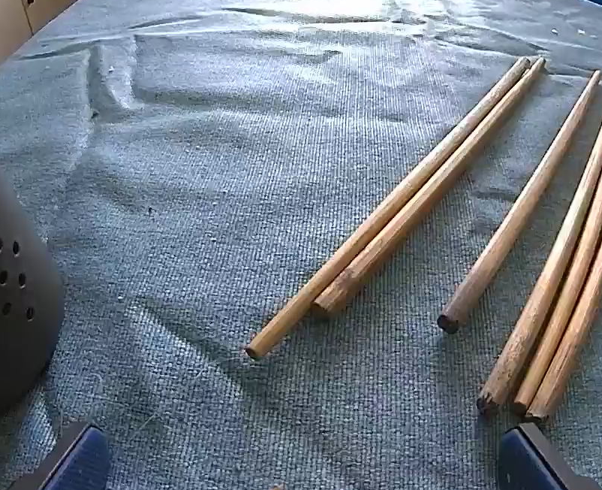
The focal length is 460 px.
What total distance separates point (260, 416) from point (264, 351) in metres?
0.018

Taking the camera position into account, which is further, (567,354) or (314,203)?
(314,203)

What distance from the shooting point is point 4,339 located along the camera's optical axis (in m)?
0.101

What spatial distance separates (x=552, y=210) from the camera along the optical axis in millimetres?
163

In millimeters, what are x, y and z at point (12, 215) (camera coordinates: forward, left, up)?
(105, 76, 10)

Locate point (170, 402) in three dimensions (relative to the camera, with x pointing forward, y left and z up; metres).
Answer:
(0.113, 0.034, -0.041)

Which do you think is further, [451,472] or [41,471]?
[451,472]

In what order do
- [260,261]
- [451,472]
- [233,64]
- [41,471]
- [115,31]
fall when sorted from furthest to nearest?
[115,31]
[233,64]
[260,261]
[451,472]
[41,471]

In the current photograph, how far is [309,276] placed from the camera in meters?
0.140

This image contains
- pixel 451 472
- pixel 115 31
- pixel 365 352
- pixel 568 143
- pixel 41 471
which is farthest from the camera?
pixel 115 31

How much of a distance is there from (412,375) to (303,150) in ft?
0.330

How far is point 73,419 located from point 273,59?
0.663 ft

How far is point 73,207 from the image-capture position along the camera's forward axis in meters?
0.163

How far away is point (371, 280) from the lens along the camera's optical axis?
13.9 cm

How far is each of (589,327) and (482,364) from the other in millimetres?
42

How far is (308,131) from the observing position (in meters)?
0.191

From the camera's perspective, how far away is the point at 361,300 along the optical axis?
0.443 feet

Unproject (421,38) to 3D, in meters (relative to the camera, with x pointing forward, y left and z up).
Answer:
(0.262, -0.074, 0.130)

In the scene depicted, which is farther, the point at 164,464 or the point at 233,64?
the point at 233,64

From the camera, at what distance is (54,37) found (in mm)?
293

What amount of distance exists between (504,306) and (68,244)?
0.488 feet

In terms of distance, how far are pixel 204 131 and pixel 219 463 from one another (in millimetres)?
138

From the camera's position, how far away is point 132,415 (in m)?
0.110
